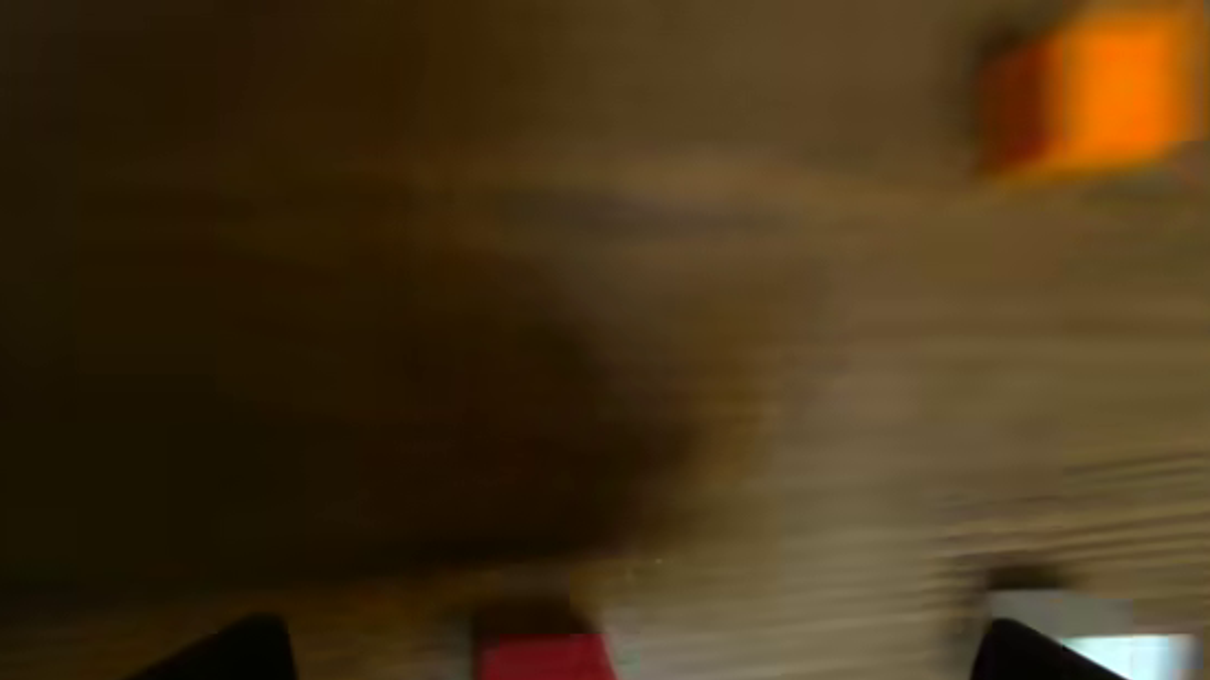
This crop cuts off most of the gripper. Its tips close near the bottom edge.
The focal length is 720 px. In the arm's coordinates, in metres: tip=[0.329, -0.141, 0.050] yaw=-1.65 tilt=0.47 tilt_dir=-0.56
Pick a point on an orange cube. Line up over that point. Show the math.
Orange cube: at (1096, 91)
Going straight down, the gripper lands at: (579, 547)
Gap right in the image ~ 0.099 m
Gap up in the image ~ 0.095 m
Image right, in the arm's axes = (cos(yaw), sin(yaw)) = (cos(-1.65), sin(-1.65)) = (-0.079, -0.997)
Image up, in the arm's axes = (-sin(yaw), cos(yaw)) = (0.997, -0.079)
Move = gap right * image right + gap up * image up = 0.099 * (-0.079, -0.997) + 0.095 * (0.997, -0.079) = (0.087, -0.106) m
Goal = tip + move = (0.329, -0.141) + (0.087, -0.106) = (0.416, -0.247) m
Length of the move = sqrt(0.087**2 + (-0.106)**2) = 0.137 m
Lined up before the move (within 0.02 m)? 0.137 >= 0.02, so no
